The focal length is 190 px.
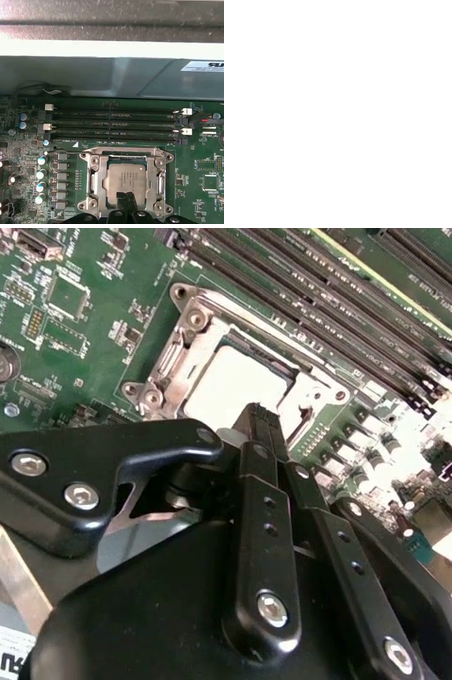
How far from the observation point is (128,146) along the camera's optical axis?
20.3 centimetres

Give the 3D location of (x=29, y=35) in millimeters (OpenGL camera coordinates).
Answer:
(-27, 25, -58)

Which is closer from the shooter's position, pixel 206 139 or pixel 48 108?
pixel 48 108

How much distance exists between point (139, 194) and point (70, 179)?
76 mm

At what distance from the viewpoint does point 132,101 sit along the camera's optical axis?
208mm

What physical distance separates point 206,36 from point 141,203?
177mm

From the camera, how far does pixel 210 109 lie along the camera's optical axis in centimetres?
21.1

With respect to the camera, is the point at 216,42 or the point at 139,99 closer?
the point at 216,42

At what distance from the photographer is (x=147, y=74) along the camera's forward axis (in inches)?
4.74

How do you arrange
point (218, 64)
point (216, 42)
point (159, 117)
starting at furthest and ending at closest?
point (159, 117) → point (218, 64) → point (216, 42)

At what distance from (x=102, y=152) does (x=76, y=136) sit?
1.31 inches

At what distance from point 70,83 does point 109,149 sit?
83 mm

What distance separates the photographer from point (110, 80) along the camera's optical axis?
0.150m

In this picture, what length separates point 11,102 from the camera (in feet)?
0.598

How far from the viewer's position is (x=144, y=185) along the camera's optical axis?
194 mm

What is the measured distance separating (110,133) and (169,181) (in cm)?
8.3

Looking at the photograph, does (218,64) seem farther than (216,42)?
Yes

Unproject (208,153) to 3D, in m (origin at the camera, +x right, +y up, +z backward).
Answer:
(0.106, -0.046, -0.207)

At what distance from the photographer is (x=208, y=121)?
0.576 ft

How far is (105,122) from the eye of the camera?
0.204 meters

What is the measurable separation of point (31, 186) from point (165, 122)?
0.537 feet

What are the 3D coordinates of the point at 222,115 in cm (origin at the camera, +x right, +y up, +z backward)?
(12.3, -0.5, -21.1)

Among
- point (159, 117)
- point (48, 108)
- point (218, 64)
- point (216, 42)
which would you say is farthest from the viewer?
point (159, 117)
